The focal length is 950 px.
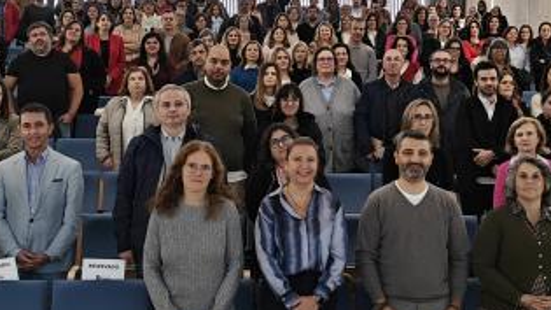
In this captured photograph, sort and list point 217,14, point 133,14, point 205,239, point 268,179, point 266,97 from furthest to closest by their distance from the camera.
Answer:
point 217,14 → point 133,14 → point 266,97 → point 268,179 → point 205,239

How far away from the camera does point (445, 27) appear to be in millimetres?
8858

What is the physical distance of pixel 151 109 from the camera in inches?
217

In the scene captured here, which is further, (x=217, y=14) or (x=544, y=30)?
(x=217, y=14)

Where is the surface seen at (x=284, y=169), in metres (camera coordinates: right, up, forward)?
(0.04, -0.06, 4.33)

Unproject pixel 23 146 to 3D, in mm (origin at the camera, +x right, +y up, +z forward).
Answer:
(-1252, 48, 4828)

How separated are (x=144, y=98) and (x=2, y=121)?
31.2 inches

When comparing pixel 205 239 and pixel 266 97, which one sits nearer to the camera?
pixel 205 239

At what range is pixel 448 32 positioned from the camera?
29.2ft

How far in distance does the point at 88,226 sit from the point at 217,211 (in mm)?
1678

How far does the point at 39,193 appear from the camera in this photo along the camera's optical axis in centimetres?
449

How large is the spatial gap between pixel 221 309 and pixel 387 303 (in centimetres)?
66

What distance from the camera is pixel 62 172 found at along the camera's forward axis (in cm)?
449

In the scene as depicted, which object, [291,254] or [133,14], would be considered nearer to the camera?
[291,254]

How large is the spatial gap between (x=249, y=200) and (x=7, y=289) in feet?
3.92

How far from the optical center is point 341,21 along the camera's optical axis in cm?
1163

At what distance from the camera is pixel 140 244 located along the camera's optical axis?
14.6 ft

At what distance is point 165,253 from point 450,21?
6252 millimetres

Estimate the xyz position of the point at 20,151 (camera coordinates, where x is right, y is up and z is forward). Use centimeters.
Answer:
(-130, 2, 493)

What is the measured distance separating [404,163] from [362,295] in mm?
955

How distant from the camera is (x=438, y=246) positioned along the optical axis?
3794 millimetres

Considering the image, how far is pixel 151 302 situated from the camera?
4106mm

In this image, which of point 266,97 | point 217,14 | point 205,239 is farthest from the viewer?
point 217,14
